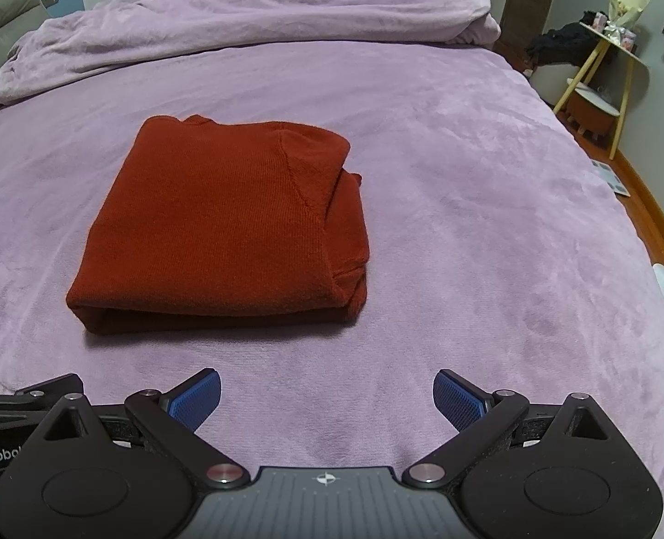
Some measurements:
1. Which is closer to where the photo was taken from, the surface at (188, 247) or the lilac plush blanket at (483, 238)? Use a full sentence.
Between the surface at (188, 247) and the lilac plush blanket at (483, 238), the one more in the foreground is the surface at (188, 247).
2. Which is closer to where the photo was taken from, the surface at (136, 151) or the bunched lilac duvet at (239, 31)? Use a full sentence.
Between the surface at (136, 151) and the bunched lilac duvet at (239, 31), the one more in the foreground is the surface at (136, 151).
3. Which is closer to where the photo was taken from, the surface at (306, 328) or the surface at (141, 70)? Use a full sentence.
Between the surface at (306, 328) and the surface at (141, 70), the one more in the foreground is the surface at (306, 328).
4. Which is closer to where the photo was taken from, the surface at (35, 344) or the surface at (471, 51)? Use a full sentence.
Between the surface at (35, 344) and the surface at (471, 51), the one more in the foreground is the surface at (35, 344).
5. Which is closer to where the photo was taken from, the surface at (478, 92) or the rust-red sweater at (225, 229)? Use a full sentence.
Between the surface at (478, 92) and the rust-red sweater at (225, 229), the one more in the foreground is the rust-red sweater at (225, 229).
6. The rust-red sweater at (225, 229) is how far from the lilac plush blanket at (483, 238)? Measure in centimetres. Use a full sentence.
Measured point to point, the lilac plush blanket at (483, 238) and the rust-red sweater at (225, 229) are 22.8 cm apart.
